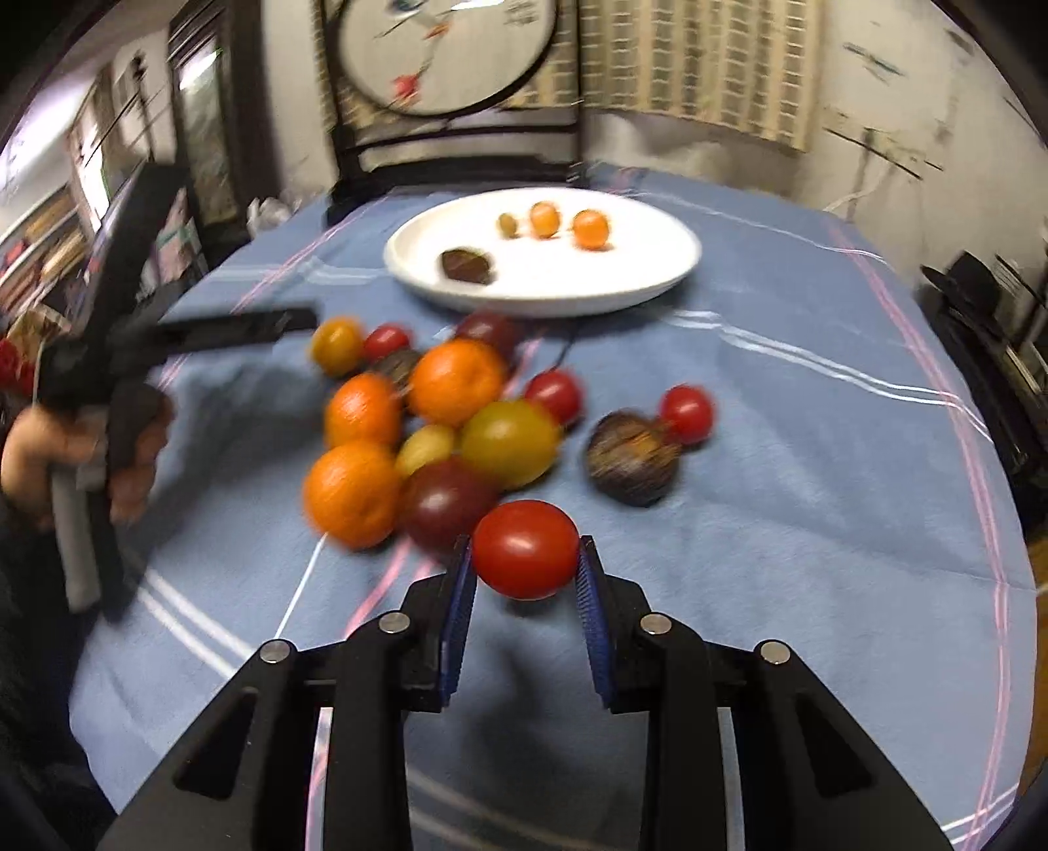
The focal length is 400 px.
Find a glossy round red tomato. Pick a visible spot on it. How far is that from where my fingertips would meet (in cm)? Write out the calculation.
Where the fingertips would meet: at (529, 556), depth ≈ 12.9 cm
Glossy round red tomato: at (525, 548), depth ≈ 10.6 cm
Ahead = object depth - fingertip depth = 10.6 - 12.9 = -2.3 cm
Right of the fingertips ≈ -0.1 cm
Down from the fingertips ≈ -0.9 cm
Distance = √(ahead² + right² + down²) = √((-2.3)² + (-0.1)² + (-0.9)²) = 2.5 cm
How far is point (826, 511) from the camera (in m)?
0.161
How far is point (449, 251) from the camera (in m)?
0.275
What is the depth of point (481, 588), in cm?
15.1
